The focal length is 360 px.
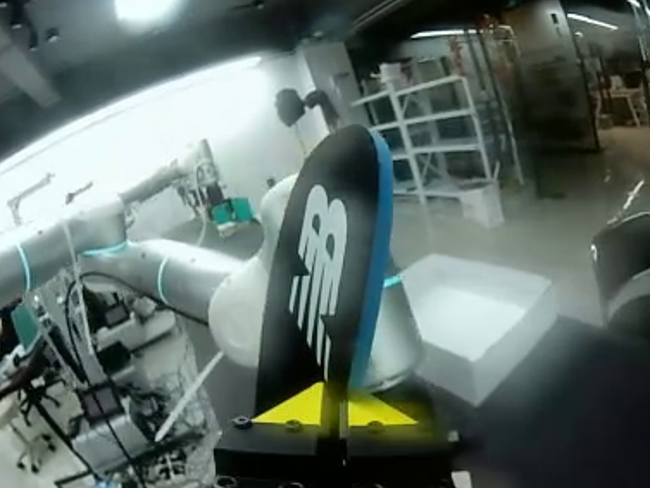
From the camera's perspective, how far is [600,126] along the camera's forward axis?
4269 mm

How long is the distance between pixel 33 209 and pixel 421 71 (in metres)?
5.27

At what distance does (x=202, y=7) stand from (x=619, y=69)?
5917 mm

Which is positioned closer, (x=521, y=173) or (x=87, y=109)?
(x=521, y=173)

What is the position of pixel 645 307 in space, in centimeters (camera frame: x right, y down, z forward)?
(95.0, 18.4, 75.6)

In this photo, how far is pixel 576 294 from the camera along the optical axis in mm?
1809

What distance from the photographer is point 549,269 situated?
7.068ft

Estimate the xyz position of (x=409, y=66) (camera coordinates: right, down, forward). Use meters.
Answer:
(1.021, -2.201, 4.043)

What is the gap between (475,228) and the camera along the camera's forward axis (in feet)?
10.58

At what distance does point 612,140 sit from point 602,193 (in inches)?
100.91

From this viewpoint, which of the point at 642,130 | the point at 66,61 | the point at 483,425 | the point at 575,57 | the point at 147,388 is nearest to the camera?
the point at 483,425

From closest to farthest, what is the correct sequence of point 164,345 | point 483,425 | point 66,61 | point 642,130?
point 483,425 → point 164,345 → point 66,61 → point 642,130

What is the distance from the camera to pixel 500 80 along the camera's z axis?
295.8cm

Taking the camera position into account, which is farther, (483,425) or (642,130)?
(642,130)

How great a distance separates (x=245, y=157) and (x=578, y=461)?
16.127 ft

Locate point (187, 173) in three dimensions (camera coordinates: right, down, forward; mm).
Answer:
(-632, -324, 1565)

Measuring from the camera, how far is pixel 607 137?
425.8 cm

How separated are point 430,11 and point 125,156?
15.397ft

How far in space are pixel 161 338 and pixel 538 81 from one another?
5.69m

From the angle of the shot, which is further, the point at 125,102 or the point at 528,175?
the point at 125,102

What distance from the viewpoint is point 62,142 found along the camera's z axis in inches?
146.25

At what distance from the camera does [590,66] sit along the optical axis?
3840 millimetres

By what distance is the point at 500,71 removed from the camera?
295.2 cm
